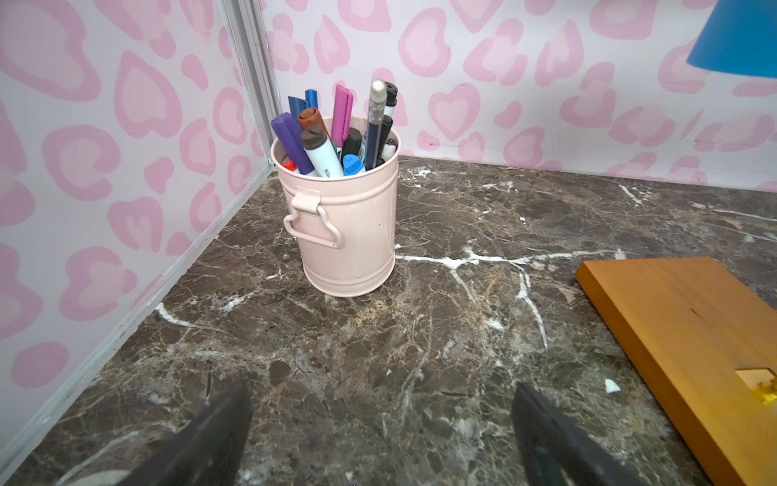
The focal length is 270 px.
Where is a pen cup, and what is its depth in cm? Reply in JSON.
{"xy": [341, 220], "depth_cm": 18.8}
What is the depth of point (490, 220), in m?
0.315
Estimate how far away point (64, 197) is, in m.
0.224
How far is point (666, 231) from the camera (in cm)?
30.1
